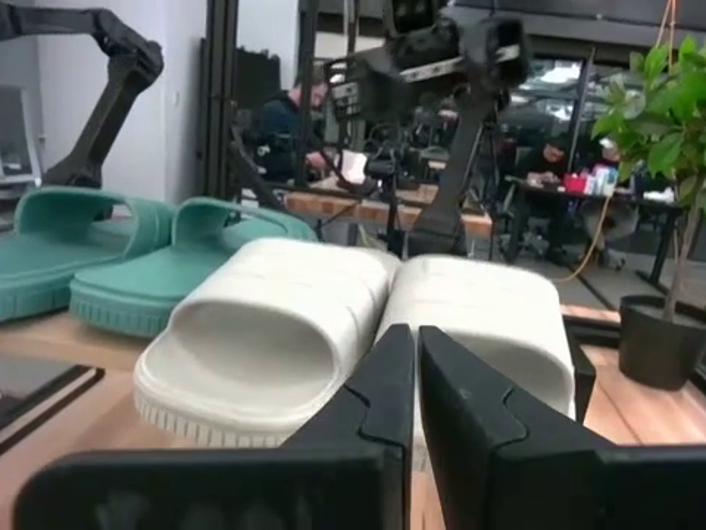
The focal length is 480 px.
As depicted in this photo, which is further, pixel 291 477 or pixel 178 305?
pixel 178 305

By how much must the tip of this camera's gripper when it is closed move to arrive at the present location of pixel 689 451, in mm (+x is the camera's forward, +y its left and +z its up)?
(-74, -9, 4)

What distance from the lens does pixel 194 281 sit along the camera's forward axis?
30.7 cm

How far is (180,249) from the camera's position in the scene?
0.38m

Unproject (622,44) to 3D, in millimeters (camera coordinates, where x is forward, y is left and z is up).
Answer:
(4266, -2500, 2039)

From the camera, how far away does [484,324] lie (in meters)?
0.22

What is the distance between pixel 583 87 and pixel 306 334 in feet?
16.60

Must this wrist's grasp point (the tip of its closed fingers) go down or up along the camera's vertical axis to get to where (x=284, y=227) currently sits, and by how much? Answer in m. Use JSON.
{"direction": "up", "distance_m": 0.047}

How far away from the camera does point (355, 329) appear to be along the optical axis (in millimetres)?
232

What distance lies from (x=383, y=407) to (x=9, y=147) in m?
3.65

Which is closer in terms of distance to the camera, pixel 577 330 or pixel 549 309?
pixel 549 309

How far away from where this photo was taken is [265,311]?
22.4 cm

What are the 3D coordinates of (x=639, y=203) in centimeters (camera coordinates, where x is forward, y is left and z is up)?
(443.2, -274.5, 58.6)

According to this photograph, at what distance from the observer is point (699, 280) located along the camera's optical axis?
4.66m

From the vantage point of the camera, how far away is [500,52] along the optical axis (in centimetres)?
41.5

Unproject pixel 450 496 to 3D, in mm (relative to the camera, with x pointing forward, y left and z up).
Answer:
(77, -16, -38)

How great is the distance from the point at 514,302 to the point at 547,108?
16.135ft

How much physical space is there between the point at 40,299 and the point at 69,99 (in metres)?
3.65

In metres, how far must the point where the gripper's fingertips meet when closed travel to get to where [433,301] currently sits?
0.13

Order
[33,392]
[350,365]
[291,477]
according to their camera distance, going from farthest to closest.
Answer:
[33,392] → [350,365] → [291,477]

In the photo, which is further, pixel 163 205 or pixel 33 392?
pixel 33 392

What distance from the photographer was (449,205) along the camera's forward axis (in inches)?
26.58

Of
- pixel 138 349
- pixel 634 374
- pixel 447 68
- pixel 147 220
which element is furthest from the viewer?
pixel 634 374

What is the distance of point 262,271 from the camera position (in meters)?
0.25

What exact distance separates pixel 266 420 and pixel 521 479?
14.6cm

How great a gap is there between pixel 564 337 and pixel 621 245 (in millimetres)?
5162

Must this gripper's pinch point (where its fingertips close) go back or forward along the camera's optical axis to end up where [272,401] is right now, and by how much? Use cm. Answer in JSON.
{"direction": "forward", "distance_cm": 9.0}
